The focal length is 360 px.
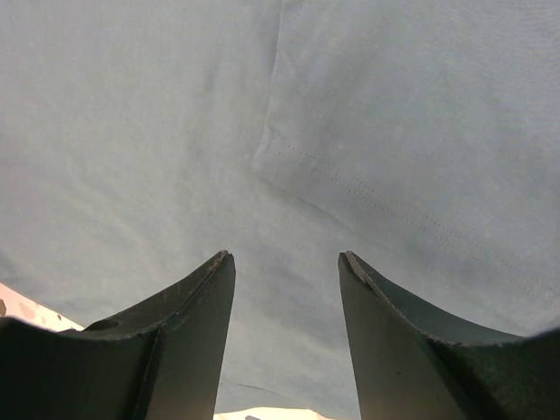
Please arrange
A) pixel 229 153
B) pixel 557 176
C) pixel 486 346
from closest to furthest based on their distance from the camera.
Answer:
pixel 486 346 → pixel 557 176 → pixel 229 153

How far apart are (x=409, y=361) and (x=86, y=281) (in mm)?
292

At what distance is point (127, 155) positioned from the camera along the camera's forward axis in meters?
0.242

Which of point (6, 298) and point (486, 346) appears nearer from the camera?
point (486, 346)

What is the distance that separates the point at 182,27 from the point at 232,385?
250 millimetres

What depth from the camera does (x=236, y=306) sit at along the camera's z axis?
25.0cm

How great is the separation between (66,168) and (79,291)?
0.345ft

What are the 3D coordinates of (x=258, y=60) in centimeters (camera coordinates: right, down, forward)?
(-1.2, -8.2, 19.7)

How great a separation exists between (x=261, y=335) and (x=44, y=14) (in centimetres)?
25.5

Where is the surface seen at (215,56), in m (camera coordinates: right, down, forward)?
(-0.036, -0.087, 0.204)

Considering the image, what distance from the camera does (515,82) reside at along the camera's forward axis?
0.162 meters

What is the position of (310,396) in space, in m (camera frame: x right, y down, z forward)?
(0.022, 0.135, 0.253)

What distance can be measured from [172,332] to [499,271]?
183 millimetres

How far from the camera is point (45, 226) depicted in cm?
28.7

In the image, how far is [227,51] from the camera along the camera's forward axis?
20.1 centimetres

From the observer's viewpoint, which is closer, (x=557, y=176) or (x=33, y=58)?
(x=557, y=176)

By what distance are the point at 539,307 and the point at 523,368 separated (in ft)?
0.626

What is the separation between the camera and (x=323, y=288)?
224 mm

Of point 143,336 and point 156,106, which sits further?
point 156,106

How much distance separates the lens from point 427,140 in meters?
0.181

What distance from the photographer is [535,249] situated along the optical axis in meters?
0.180

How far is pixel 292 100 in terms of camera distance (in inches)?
7.76

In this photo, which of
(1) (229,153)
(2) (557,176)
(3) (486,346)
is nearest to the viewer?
(3) (486,346)
